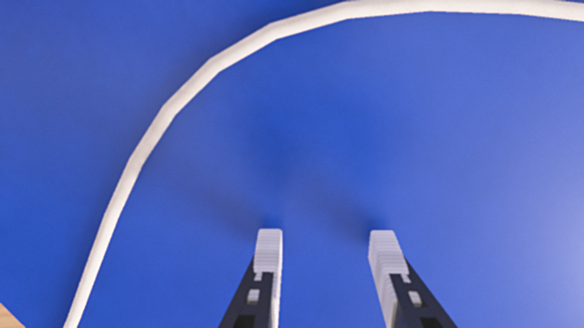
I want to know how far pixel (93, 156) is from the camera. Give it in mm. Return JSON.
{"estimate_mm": 115}
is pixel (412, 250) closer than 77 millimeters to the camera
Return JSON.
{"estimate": false}
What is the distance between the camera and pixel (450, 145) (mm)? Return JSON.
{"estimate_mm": 112}
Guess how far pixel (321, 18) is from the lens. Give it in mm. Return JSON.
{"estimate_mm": 95}
